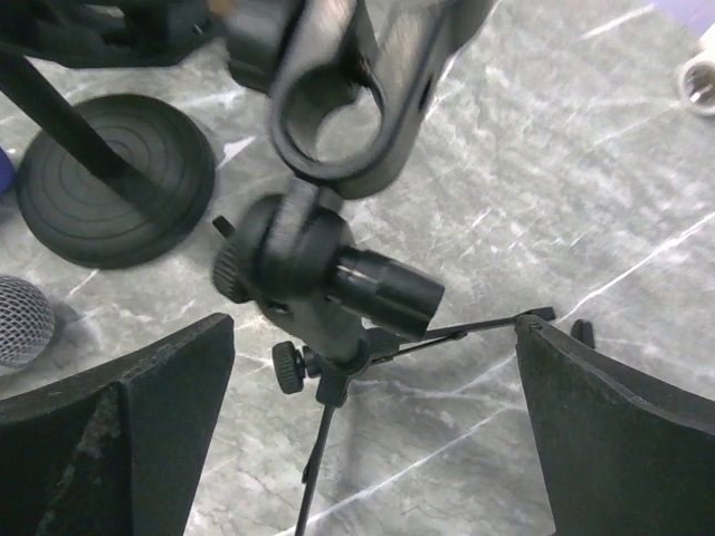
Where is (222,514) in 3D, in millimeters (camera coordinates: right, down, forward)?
(-66, 122, 244)

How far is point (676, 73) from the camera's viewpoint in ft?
1.033

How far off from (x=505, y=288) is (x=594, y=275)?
2.14 inches

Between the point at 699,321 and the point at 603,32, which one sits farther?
the point at 603,32

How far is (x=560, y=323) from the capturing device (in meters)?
0.266

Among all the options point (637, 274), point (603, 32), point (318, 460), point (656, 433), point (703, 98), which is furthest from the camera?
point (603, 32)

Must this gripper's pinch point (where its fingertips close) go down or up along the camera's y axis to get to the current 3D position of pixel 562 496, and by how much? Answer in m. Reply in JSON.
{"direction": "down", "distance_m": 0.033}

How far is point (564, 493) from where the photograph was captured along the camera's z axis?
0.104 m

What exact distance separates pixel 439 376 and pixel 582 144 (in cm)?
17.5

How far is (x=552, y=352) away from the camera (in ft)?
0.366

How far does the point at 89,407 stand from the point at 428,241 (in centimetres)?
22.1

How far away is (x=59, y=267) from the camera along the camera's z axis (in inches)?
11.33

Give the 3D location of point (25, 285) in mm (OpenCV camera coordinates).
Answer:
(-166, 9, 252)

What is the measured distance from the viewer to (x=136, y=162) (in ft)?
0.935

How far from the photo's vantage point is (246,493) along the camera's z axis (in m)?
0.247

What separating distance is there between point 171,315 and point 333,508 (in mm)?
135

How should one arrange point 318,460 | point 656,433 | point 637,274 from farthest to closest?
point 637,274 → point 318,460 → point 656,433

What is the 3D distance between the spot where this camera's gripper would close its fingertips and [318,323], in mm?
53

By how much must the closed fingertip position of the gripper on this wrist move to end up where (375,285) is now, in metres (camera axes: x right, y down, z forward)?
(-0.002, -0.015, -0.070)

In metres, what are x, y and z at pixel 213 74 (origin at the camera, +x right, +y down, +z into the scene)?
(-0.094, -0.128, 0.325)

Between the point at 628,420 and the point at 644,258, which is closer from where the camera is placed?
the point at 628,420

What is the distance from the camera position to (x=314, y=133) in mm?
80

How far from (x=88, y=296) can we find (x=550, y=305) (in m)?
0.261

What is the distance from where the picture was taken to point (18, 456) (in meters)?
0.069

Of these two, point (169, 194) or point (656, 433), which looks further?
point (169, 194)

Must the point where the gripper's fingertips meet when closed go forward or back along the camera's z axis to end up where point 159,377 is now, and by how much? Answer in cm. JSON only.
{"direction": "back", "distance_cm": 4.3}

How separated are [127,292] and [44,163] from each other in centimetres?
9.0
